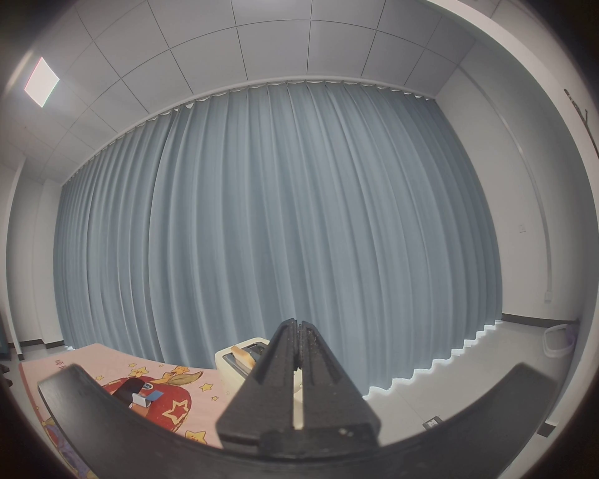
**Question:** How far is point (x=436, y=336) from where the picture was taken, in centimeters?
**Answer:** It's 93.3 cm away.

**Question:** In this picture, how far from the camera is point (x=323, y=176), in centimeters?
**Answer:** The depth is 110.9 cm.

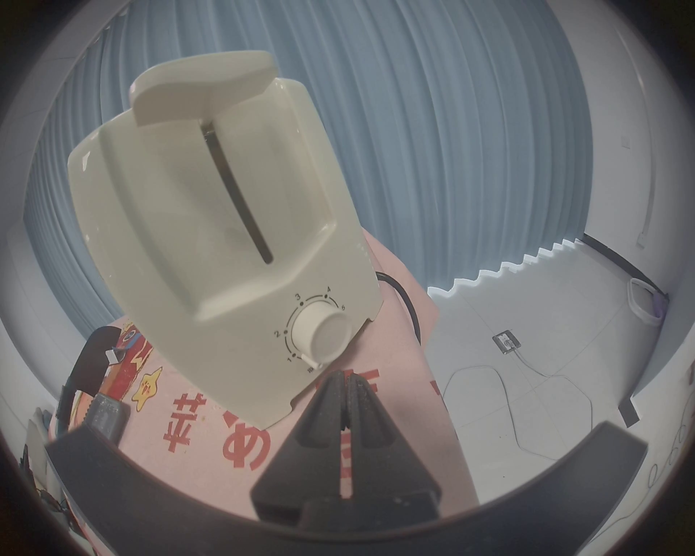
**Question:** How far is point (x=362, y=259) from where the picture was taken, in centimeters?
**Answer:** It's 11.8 cm away.

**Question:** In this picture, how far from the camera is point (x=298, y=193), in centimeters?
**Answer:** The depth is 8.4 cm.

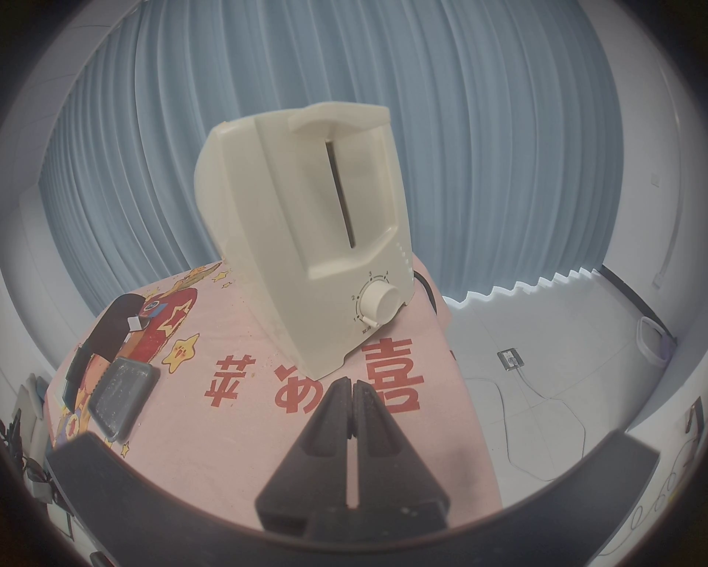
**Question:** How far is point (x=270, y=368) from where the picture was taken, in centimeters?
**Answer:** It's 15.2 cm away.

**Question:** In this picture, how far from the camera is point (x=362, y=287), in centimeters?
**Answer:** The depth is 12.5 cm.

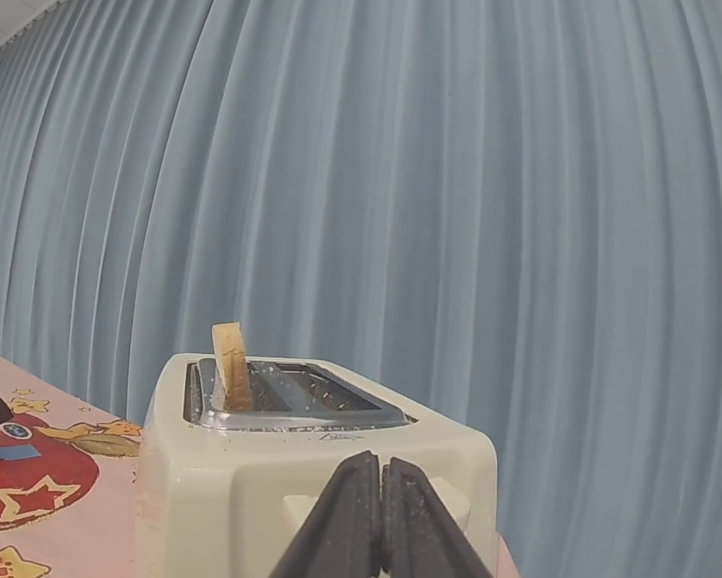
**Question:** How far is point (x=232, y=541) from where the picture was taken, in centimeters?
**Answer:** It's 9.6 cm away.

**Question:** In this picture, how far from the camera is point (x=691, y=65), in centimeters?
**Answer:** The depth is 70.3 cm.

